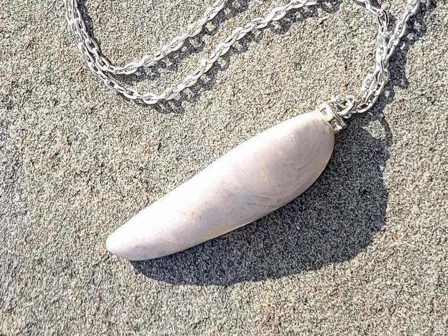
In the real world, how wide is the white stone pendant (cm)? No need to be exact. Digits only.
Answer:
2
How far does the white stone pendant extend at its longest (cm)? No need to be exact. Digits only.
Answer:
7
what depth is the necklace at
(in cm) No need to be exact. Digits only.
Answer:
27
